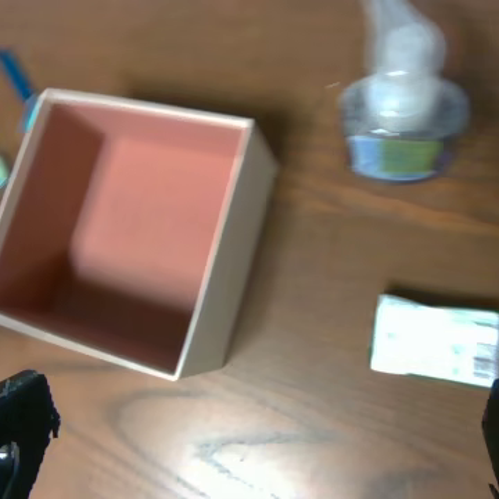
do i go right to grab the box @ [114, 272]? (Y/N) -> N
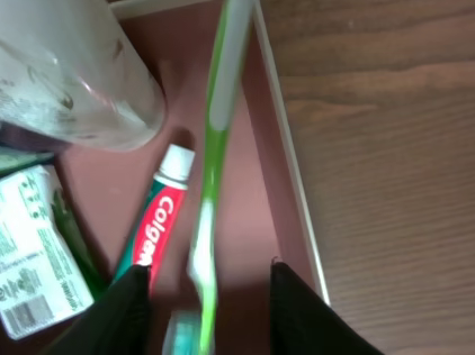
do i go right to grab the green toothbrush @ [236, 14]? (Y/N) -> Y
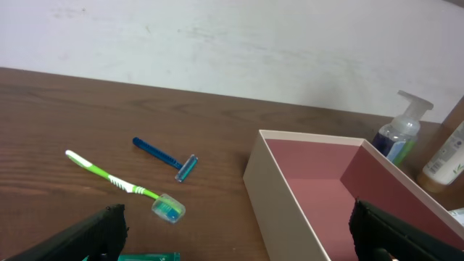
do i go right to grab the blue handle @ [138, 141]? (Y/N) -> N
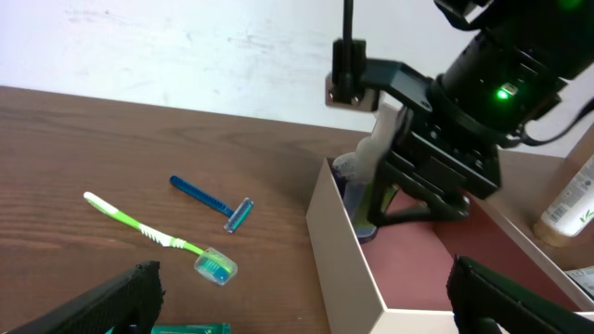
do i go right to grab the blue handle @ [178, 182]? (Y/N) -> N
